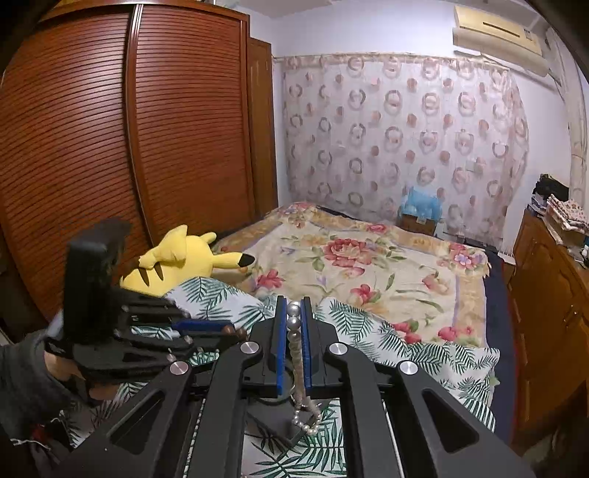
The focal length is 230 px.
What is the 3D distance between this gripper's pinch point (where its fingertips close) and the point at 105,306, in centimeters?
15.4

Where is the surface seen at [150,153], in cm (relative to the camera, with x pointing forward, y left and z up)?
(78.9, 63.0, 41.5)

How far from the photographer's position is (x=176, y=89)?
29.88 inches

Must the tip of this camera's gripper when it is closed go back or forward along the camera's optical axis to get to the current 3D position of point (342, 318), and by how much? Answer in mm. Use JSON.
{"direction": "forward", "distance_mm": 533}

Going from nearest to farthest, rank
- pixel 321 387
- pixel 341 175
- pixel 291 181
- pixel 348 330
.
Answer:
pixel 321 387 < pixel 348 330 < pixel 341 175 < pixel 291 181

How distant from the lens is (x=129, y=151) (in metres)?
0.724

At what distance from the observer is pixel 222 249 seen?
104.6 cm

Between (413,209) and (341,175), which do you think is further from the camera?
(341,175)

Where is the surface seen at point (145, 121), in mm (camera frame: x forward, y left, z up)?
(708, 637, 544)

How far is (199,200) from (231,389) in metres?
1.186

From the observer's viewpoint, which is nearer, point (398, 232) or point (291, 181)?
point (398, 232)

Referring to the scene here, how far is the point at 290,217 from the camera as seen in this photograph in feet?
4.655

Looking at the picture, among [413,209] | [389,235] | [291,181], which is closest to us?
[389,235]

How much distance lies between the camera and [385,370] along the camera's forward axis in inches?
2.80

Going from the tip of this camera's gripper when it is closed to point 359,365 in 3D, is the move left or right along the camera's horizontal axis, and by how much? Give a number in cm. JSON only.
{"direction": "right", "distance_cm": 2.2}

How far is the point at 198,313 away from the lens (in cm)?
41.7

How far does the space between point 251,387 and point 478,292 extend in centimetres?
112.0

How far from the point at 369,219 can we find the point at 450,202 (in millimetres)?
792

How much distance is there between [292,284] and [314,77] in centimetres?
192.5

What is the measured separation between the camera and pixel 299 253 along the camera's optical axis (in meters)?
1.131

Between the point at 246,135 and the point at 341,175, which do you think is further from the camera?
the point at 341,175

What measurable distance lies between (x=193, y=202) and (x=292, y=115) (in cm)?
151.7

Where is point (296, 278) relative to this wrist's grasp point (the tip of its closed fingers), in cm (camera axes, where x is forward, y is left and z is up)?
(81.5, -1.1, -8.9)

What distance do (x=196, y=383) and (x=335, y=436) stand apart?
0.258 m

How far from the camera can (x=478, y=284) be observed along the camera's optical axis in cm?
81.1

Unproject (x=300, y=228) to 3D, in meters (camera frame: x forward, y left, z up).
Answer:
(1.348, -0.043, 0.117)

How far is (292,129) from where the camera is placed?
2.072m
